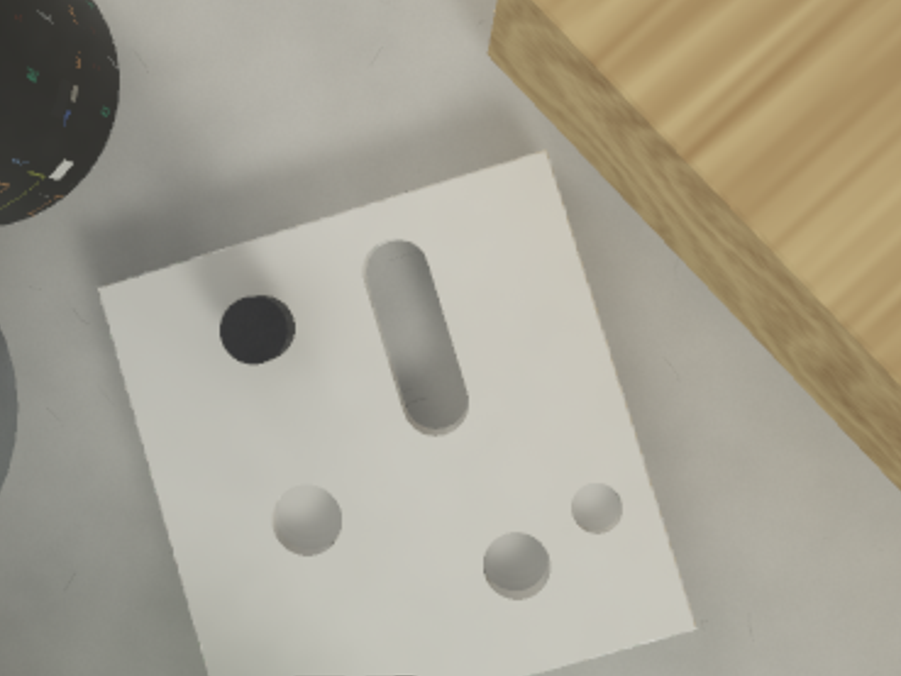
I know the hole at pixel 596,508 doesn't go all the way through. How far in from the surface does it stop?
0.5 centimeters.

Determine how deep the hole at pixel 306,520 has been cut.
0.8 centimeters.

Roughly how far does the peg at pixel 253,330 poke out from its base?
1.5 centimeters.

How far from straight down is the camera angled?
2°.

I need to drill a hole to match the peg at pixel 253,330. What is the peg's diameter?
1.6 centimeters.

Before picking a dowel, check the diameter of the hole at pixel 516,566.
1.6 centimeters.

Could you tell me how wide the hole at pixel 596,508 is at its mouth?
1.2 centimeters.

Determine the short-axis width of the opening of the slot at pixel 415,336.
1.6 centimeters.

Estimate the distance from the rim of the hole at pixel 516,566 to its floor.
0.9 centimeters.

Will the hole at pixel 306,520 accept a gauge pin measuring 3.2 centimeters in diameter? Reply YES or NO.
NO.

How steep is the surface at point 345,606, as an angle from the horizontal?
0°.

